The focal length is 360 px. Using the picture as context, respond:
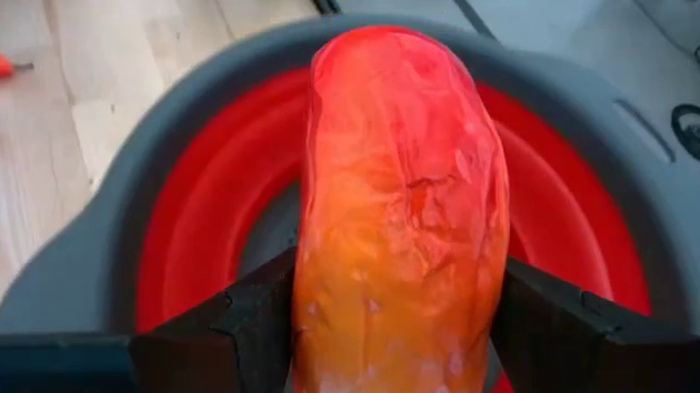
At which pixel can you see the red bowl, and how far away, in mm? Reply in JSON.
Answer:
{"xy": [206, 229], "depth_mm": 139}

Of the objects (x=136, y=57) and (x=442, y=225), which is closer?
(x=442, y=225)

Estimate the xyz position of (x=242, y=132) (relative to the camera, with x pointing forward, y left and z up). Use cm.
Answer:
(14.7, 4.4, 2.6)

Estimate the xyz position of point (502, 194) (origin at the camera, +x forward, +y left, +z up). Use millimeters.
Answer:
(88, -37, 0)

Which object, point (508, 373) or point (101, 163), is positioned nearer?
point (508, 373)

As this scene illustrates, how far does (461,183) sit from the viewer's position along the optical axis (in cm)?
8.3

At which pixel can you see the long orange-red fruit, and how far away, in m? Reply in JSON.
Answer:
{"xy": [400, 208], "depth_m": 0.080}

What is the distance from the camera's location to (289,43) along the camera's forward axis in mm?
143

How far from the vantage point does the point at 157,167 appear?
11.6 cm

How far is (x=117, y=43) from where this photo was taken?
416mm

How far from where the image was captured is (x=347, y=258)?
0.262 feet

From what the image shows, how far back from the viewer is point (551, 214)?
16.6cm

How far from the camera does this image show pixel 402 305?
0.256 ft

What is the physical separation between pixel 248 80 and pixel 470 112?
0.291 feet

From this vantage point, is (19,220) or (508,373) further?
(19,220)

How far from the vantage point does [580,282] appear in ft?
0.504

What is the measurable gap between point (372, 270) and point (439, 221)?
1.9 cm

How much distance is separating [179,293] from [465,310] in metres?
0.098

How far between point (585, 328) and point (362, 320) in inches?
1.64
